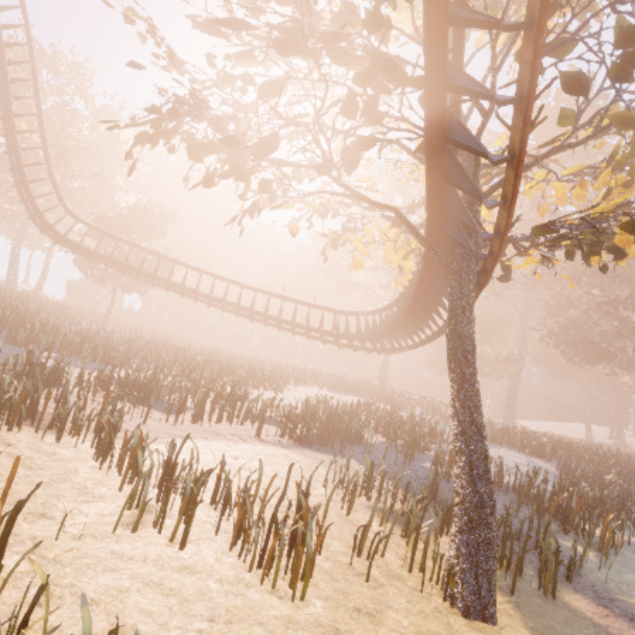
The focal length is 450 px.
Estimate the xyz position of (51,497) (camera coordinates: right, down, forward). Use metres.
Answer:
(-4.52, 2.99, 8.08)

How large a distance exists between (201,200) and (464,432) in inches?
2596

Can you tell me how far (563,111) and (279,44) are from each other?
6.21m

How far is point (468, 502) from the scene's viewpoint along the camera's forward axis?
8.33 metres

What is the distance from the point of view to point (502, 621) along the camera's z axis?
8.00 meters

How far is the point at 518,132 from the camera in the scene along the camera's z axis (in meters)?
6.38

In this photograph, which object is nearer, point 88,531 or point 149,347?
point 88,531

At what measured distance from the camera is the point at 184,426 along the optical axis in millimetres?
14527

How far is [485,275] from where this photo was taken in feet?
34.2

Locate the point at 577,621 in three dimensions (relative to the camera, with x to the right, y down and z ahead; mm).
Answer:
(4618, 5316, 8693)

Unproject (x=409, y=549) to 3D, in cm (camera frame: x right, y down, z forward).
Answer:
(189, 469, 992)

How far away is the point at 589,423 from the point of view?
71.3m

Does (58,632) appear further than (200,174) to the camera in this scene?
No

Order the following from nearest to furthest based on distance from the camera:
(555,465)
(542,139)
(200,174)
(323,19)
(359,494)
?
1. (323,19)
2. (359,494)
3. (555,465)
4. (542,139)
5. (200,174)

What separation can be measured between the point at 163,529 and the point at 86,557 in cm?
151

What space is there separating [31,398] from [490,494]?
34.6 feet

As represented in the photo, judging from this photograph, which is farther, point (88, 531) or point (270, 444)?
point (270, 444)

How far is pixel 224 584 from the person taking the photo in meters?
6.92

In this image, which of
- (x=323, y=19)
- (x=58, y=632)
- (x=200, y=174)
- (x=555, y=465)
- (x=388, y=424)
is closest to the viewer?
(x=58, y=632)

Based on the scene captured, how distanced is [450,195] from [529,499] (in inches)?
492

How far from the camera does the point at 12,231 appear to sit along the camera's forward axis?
235ft

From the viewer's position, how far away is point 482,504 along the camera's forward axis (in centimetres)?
823

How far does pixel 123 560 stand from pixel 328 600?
304 cm
